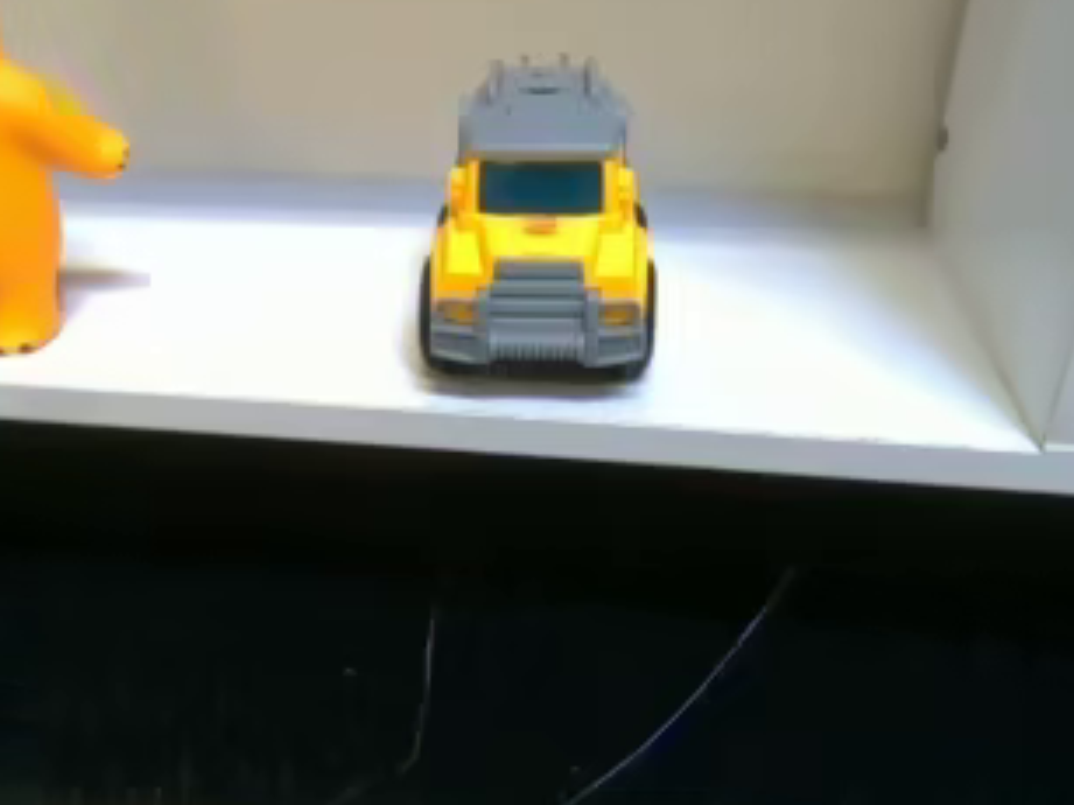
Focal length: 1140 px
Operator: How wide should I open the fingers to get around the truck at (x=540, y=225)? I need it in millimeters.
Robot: 52 mm
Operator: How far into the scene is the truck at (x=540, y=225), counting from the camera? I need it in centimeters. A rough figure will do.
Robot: 28 cm
